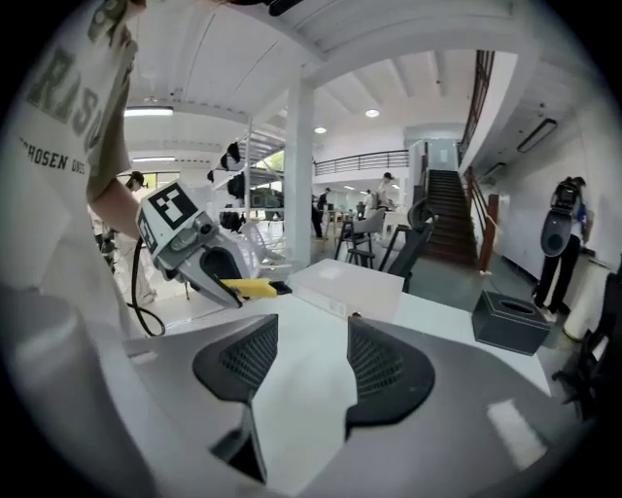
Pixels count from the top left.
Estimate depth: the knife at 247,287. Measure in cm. Approximately 17 cm.
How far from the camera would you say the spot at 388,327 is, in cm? That's 8 cm.
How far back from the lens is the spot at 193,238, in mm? 167 mm, roughly.
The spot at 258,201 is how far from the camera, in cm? Maybe 161 cm.
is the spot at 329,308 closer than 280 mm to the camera no
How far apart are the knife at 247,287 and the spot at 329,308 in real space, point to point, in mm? roughly 263 mm
